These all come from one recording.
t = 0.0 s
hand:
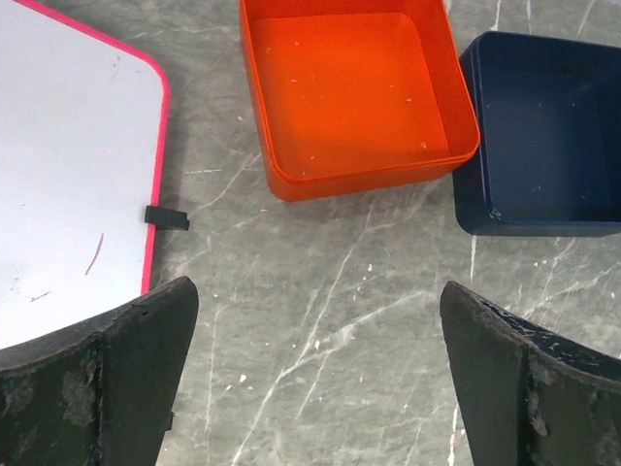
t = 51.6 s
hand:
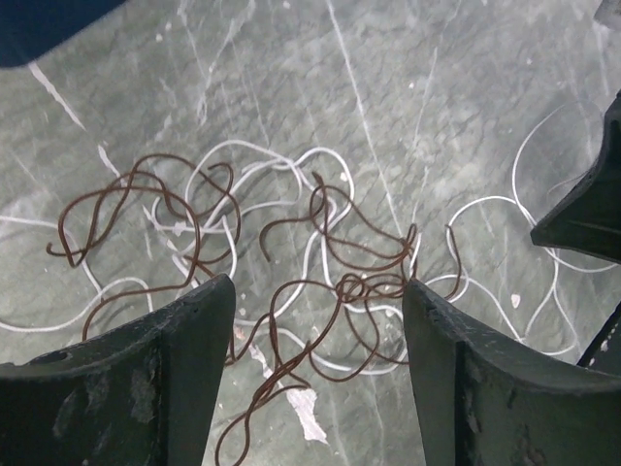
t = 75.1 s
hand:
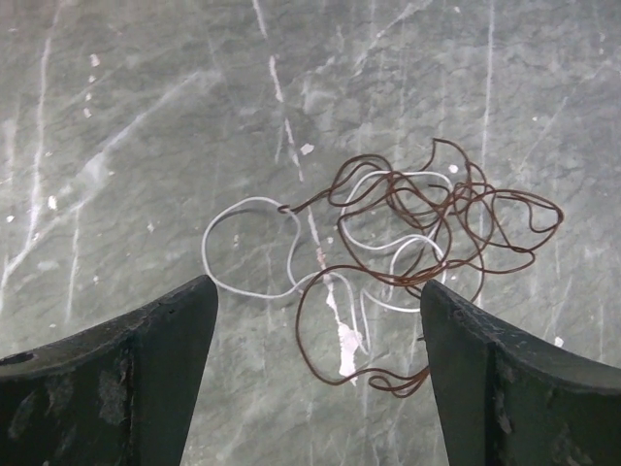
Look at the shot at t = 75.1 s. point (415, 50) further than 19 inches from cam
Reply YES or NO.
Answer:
NO
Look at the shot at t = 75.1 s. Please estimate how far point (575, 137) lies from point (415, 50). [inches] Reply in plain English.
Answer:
roughly 6.5 inches
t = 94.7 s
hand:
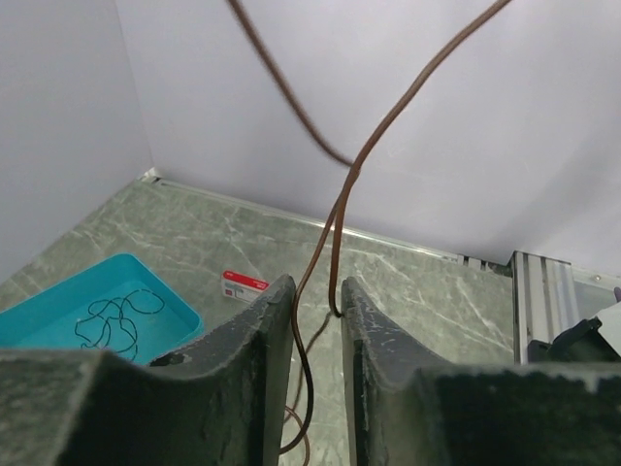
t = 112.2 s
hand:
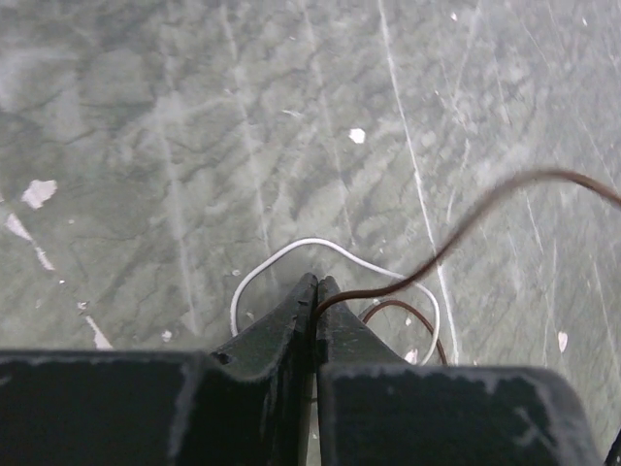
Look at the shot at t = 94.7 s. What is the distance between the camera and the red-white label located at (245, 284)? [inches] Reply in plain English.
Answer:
It's 22.7 inches away.
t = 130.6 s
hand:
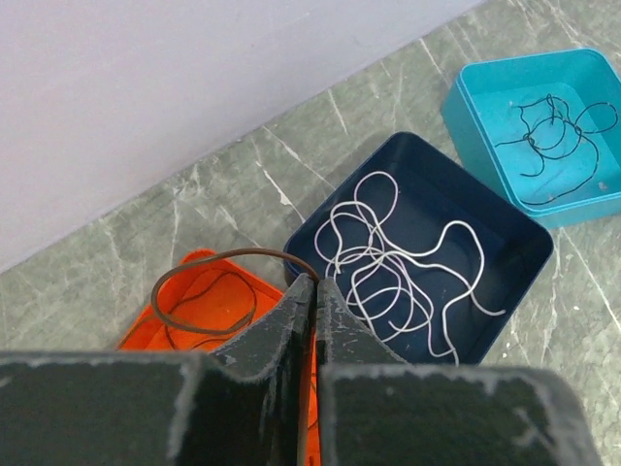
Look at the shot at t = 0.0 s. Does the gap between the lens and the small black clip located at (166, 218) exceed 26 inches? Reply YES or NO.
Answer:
NO
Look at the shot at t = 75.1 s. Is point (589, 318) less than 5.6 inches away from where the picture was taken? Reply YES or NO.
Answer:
NO
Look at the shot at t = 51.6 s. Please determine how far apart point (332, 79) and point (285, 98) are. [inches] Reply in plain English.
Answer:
Estimated: 1.6 inches.
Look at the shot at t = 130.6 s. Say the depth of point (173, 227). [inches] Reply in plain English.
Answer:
Around 16.5 inches.
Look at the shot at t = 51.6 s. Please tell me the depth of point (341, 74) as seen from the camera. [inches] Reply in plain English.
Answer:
Around 11.8 inches.
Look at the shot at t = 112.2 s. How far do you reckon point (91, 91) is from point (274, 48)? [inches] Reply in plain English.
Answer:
Roughly 2.6 inches.
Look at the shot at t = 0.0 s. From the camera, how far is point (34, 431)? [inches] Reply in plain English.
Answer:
That's 2.8 inches.
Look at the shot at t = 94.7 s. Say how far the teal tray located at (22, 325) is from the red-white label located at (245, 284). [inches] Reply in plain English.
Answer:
It comes to 10.7 inches.
